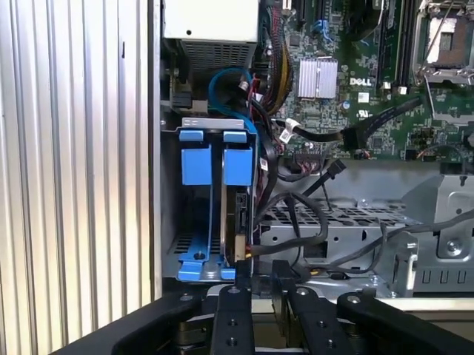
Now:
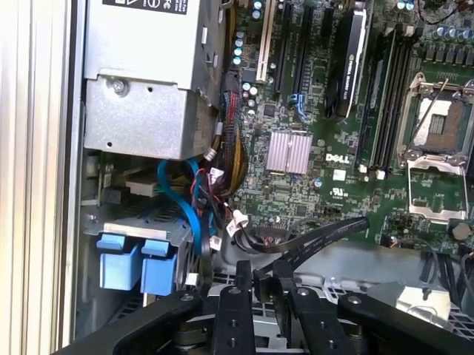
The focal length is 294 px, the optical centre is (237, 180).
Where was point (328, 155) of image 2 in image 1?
[352, 79]
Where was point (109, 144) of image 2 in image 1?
[189, 32]
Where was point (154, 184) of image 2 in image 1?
[207, 101]
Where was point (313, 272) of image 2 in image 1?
[346, 197]
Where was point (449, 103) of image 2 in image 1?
[455, 20]
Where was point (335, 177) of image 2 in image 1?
[359, 100]
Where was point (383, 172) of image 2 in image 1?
[404, 88]
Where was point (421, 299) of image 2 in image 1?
[459, 186]
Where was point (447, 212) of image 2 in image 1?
[465, 116]
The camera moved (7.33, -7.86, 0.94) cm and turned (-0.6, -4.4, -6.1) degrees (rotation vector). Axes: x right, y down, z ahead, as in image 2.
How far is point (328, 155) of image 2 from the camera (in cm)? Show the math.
Match in image 1: (352, 79)
Lens distortion: small
Corrected for the turn = (352, 79) rotated by (0.6, 4.4, 6.1) degrees = (390, 86)
Disparity in y = 86 - 155 = -69 px
Pixels from centre = 86 - 180 = -94 px
Depth = (focal length * move down - pixels from centre * move ahead) / disparity = (294 * (-7.86) - (-94) * 0.94) / (-69) = (-2310.84 - (-88.36)) / (-69) = -2222.48 / (-69) = 32.2 cm
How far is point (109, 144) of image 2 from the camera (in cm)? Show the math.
Match in image 1: (189, 32)
Lens distortion: small
Corrected for the turn = (189, 32) rotated by (0.6, 4.4, 6.1) degrees = (228, 26)
Disparity in x = 228 - 109 = 119 px
Pixels from centre = 228 - 237 = -9 px
Depth = (focal length * move right - pixels from centre * move ahead) / disparity = (294 * 7.33 - (-9) * 0.94) / 119 = (2155.02 - (-8.46)) / 119 = 2163.48 / 119 = 18.2 cm
